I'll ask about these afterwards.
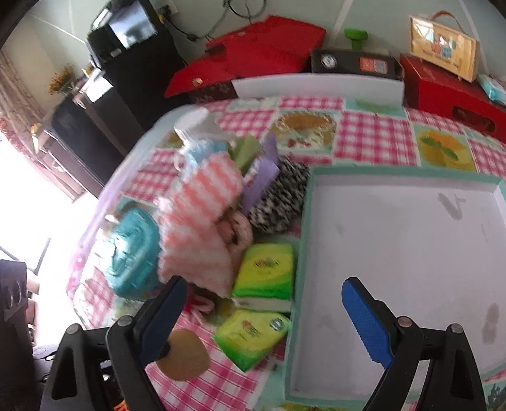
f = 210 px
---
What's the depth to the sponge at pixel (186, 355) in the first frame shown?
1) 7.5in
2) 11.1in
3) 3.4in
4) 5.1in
4

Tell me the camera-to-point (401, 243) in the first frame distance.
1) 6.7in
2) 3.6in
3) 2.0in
1

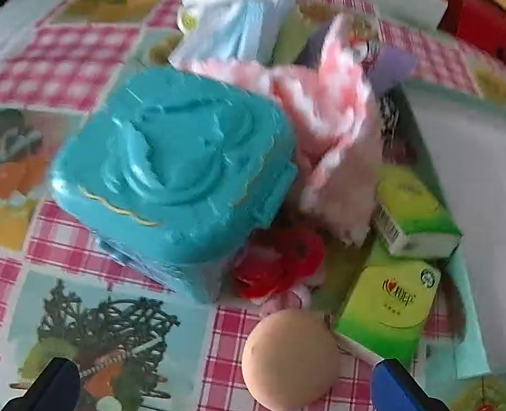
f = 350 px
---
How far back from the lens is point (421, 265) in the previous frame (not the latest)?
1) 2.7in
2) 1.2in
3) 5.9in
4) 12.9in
3

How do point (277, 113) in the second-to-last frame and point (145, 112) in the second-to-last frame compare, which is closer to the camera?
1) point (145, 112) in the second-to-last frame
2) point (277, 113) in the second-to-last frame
2

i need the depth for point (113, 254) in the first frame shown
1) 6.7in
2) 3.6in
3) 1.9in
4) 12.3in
1

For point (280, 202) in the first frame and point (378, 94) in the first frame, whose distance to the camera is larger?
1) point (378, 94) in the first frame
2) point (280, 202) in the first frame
1

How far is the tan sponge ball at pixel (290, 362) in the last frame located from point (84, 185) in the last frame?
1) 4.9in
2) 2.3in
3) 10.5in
1

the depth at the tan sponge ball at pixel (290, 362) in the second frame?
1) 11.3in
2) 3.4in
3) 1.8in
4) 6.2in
4

